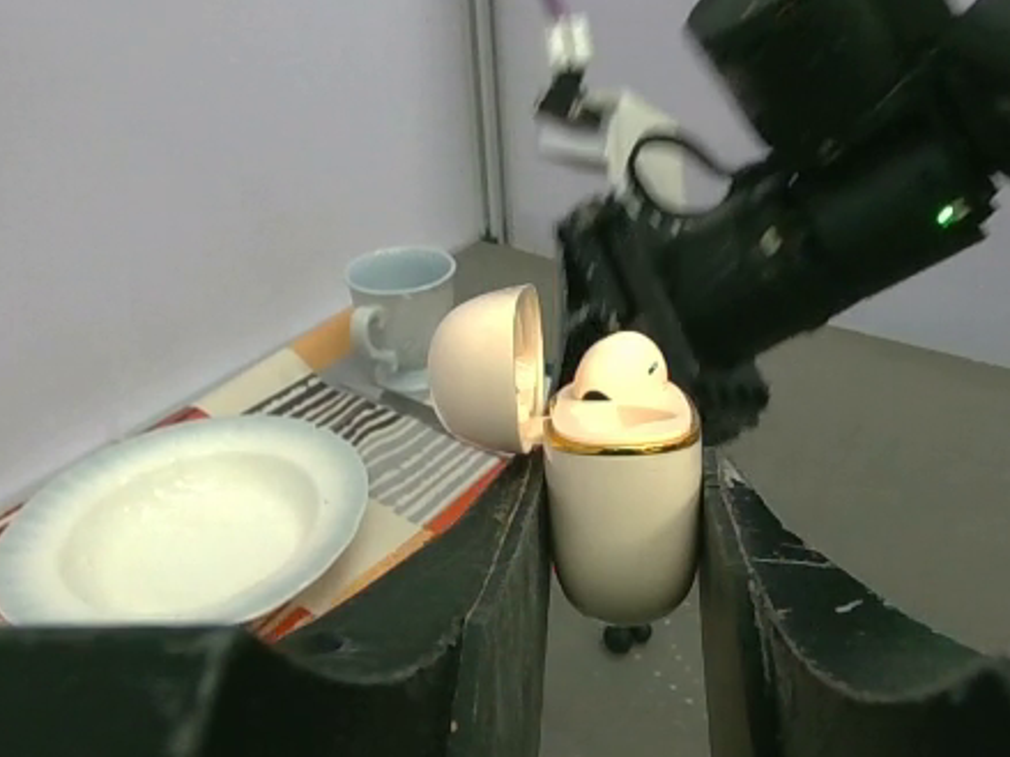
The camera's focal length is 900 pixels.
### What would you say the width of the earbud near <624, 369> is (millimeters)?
12 mm.

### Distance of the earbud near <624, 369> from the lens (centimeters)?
12.4 cm.

